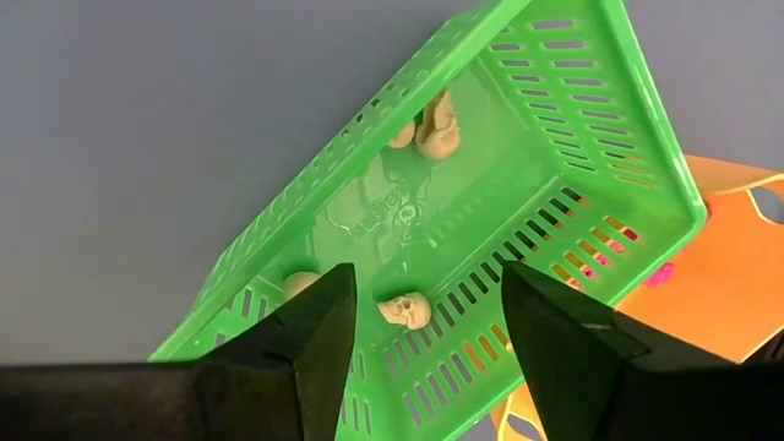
need width of the cream skull at 407,310
Give it in cm.
2 cm
how far away is the cream skull at 407,310 from the green tray at 561,191
A) 4 cm B) 9 cm
B
